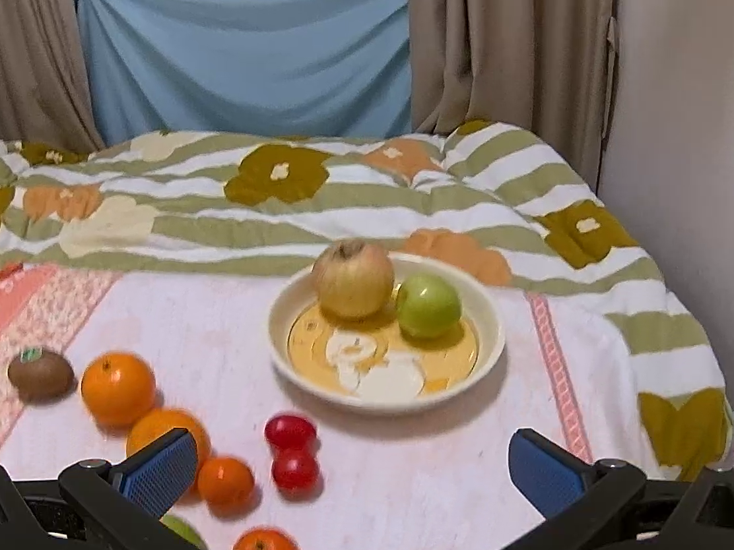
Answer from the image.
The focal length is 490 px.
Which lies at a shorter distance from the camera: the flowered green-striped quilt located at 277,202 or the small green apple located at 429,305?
the small green apple
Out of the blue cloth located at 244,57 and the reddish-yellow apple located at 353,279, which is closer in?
the reddish-yellow apple
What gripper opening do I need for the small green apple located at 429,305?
55 millimeters
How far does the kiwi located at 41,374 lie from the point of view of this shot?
355 millimeters
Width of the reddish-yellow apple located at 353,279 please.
69 millimeters
